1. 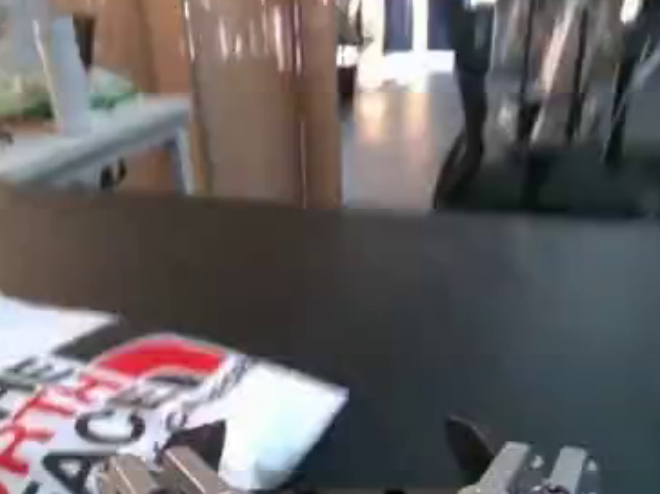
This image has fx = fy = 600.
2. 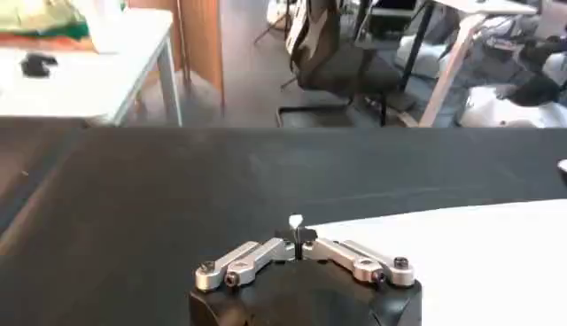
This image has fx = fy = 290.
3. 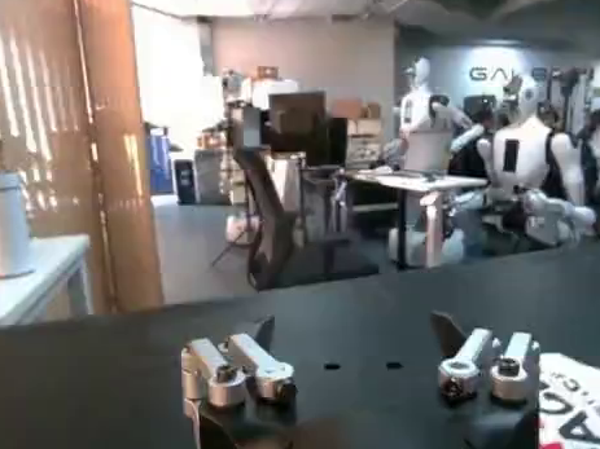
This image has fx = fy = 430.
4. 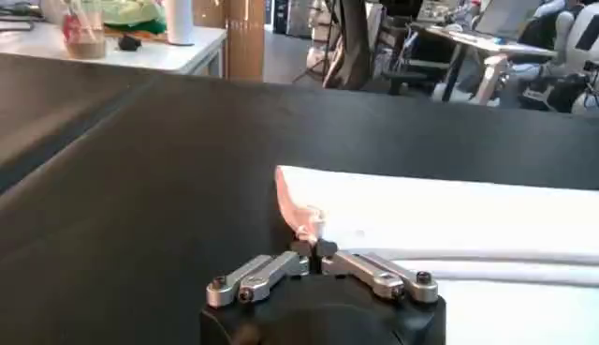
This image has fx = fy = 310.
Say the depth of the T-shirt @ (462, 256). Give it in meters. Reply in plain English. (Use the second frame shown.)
About 0.275m from the camera.

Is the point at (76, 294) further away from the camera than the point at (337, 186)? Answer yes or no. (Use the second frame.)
No.

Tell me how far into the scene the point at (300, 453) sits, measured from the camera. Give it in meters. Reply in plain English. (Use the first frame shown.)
Somewhere near 0.283m.

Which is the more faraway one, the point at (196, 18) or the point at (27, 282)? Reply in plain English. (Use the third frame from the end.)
The point at (196, 18).

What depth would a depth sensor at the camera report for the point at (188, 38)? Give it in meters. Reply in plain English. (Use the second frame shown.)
2.139m or so.

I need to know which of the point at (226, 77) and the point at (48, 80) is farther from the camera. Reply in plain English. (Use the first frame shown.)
My answer is the point at (226, 77).

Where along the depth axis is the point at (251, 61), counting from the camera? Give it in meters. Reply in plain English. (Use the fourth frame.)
2.196m or so.

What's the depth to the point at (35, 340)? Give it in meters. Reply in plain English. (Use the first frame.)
The point at (35, 340) sits about 0.387m away.

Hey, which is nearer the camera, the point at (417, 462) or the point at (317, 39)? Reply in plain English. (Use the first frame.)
Looks like the point at (417, 462).

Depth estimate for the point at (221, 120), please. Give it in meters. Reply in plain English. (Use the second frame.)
That's 1.925m.

